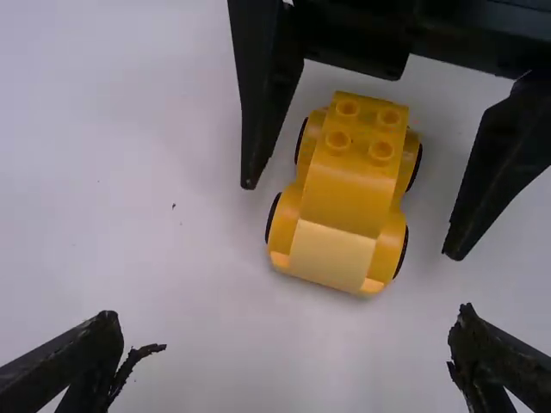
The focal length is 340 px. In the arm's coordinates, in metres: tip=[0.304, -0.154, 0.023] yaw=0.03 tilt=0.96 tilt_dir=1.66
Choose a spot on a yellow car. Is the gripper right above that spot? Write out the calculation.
Yellow car: at (337, 228)
Going straight down, the gripper lands at: (295, 354)
Gap right in the image ≈ 0.019 m
Gap up in the image ≈ 0.042 m
Image right, in the arm's axes = (cos(yaw), sin(yaw)) = (cos(0.03), sin(0.03)) = (1.000, 0.030)
Image up, in the arm's axes = (-sin(yaw), cos(yaw)) = (-0.030, 1.000)
Move = gap right × image right + gap up × image up = 0.019 × (1.000, 0.030) + 0.042 × (-0.030, 1.000) = (0.018, 0.043) m
New position = tip + move = (0.304, -0.154) + (0.018, 0.043) = (0.322, -0.111) m
Distance to move = √(0.018² + 0.043²) = 0.047 m
Lined up (within 0.02 m)? 0.047 ≥ 0.02, so no
